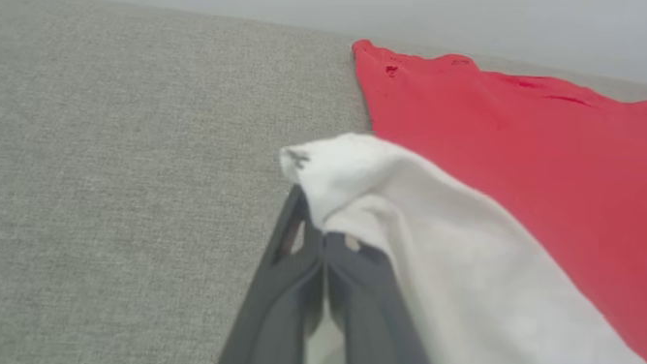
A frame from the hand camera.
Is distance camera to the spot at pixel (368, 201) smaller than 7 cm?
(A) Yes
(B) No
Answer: (B) No
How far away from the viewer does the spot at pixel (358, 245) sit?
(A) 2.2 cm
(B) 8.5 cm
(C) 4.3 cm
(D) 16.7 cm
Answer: (B) 8.5 cm
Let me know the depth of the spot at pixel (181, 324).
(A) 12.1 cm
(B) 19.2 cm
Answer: (B) 19.2 cm
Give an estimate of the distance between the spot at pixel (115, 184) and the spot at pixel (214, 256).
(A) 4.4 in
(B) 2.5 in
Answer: (B) 2.5 in
